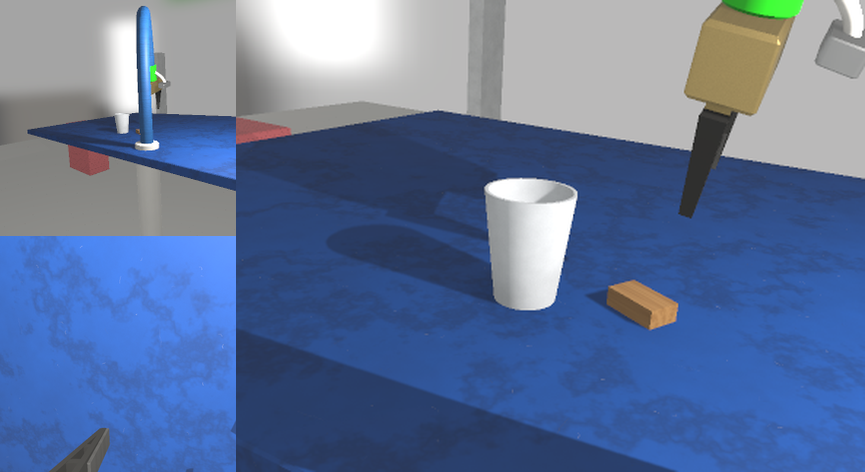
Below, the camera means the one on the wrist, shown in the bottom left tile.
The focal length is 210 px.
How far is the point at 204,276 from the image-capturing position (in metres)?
0.20

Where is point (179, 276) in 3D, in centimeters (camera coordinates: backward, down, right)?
(-20.6, -7.8, 6.2)

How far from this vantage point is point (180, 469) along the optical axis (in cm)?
26.9

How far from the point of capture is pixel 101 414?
299 mm

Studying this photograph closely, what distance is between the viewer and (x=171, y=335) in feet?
0.74

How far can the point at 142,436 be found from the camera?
280 mm

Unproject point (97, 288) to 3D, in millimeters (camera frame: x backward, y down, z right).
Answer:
(-250, -74, -21)

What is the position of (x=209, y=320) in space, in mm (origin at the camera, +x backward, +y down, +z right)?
(-204, -35, 94)

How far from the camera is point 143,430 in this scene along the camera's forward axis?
277 mm

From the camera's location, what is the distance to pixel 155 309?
22.7 centimetres

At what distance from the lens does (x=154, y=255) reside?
212 mm

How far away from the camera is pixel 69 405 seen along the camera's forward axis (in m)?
0.32
